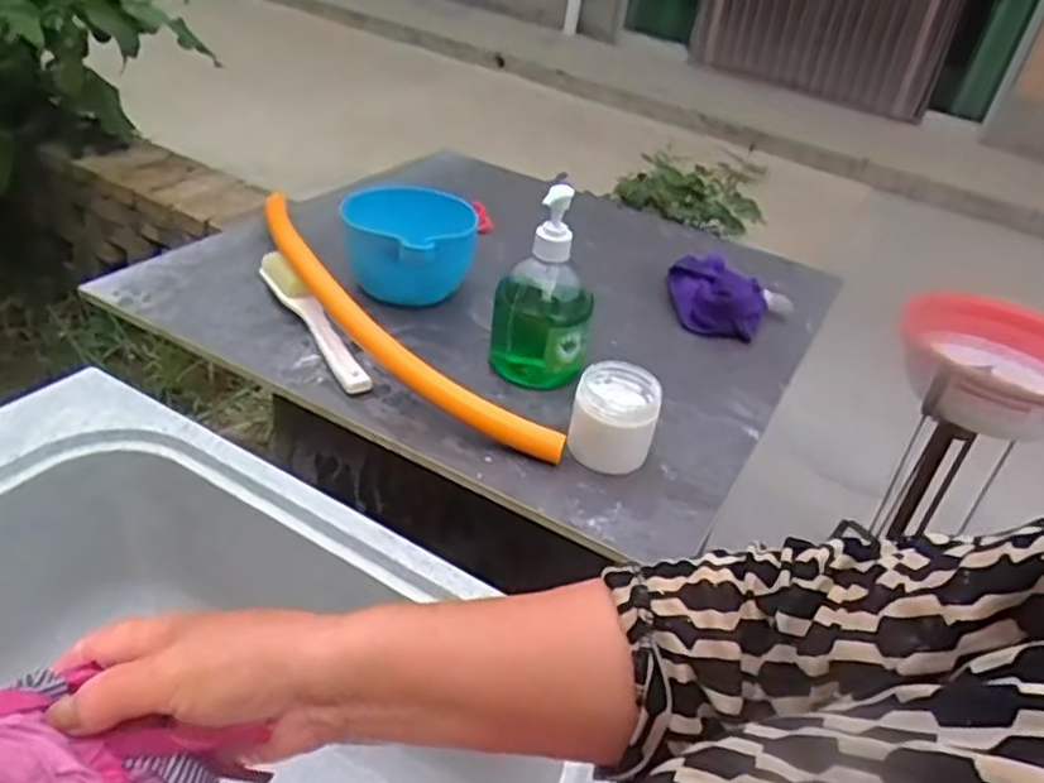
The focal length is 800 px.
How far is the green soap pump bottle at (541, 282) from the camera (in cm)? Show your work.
Opposite edges: (565, 182), (529, 389)
Actual size ≈ 18.2 cm
Apparent size = √((565 − 529)² + (389 − 182)²) = 210 px
Distance = focal length × actual size ÷ apparent size = 800 × 18.2 ÷ 210 = 69.3 cm
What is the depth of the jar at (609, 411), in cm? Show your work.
Opposite edges: (615, 360), (615, 475)
Actual size ≈ 9.1 cm
Apparent size = 475 − 360 = 115 px
Distance = focal length × actual size ÷ apparent size = 800 × 9.1 ÷ 115 = 63.3 cm
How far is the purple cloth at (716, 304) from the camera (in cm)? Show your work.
Opposite edges: (670, 299), (765, 299)
Actual size ≈ 10.5 cm
Apparent size = 765 − 670 = 95 px
Distance = focal length × actual size ÷ apparent size = 800 × 10.5 ÷ 95 = 88.4 cm
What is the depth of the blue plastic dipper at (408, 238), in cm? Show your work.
Opposite edges: (344, 244), (476, 244)
Actual size ≈ 13.3 cm
Apparent size = 476 − 344 = 132 px
Distance = focal length × actual size ÷ apparent size = 800 × 13.3 ÷ 132 = 80.6 cm
